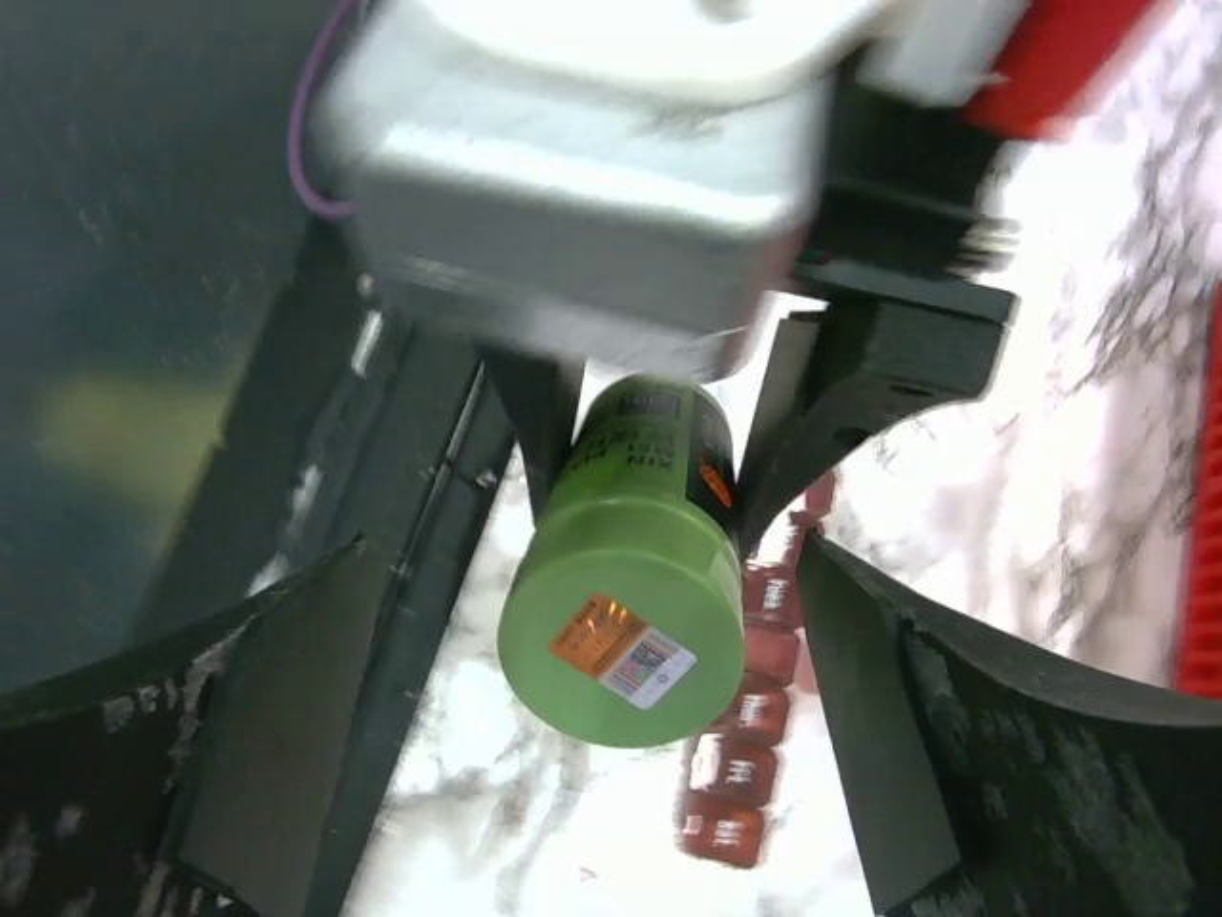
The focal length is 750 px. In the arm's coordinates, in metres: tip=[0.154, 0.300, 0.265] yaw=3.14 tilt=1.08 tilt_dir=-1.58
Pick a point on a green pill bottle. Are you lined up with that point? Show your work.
Green pill bottle: at (621, 619)
Going straight down, the gripper lands at: (585, 561)
Gap right in the image ≈ 0.007 m
Gap up in the image ≈ -0.011 m
Image right, in the arm's axes = (cos(yaw), sin(yaw)) = (cos(3.14), sin(3.14)) = (-1.000, 0.002)
Image up, in the arm's axes = (-sin(yaw), cos(yaw)) = (-0.002, -1.000)
Move = gap right · image right + gap up · image up = 0.007 · (-1.000, 0.002) + (-0.011) · (-0.002, -1.000) = (-0.007, 0.011) m
New position = tip + move = (0.154, 0.300) + (-0.007, 0.011) = (0.147, 0.311) m
Length of the move = √((-0.007)² + 0.011²) = 0.013 m
Lined up (within 0.02 m)? 0.013 < 0.02, so yes
